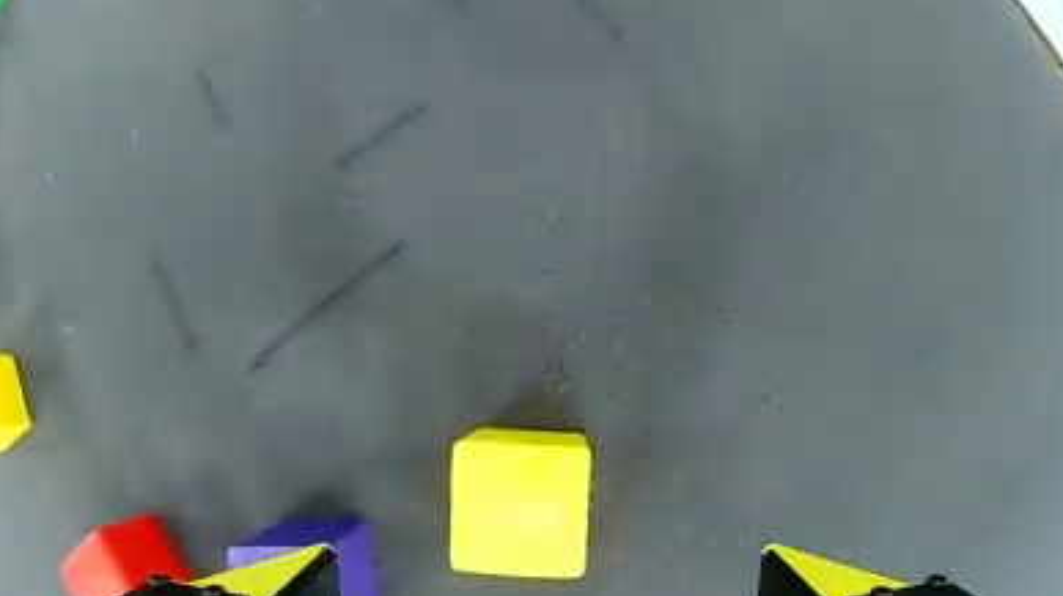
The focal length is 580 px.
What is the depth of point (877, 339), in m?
0.158
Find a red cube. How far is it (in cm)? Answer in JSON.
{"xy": [133, 550], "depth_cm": 13.1}
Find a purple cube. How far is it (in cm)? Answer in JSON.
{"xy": [347, 534], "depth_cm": 13.6}
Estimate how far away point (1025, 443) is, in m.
0.156
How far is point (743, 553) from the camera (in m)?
0.154
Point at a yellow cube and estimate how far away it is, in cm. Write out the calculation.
Position in the image: (517, 482)
Endpoints: (520, 432), (520, 575)
Size in the image = 575 − 432 = 143 px
Real size ≈ 3.2 cm
Depth = focal length × real size ÷ size in the image = 580 × 3.2 ÷ 143 = 13.0 cm
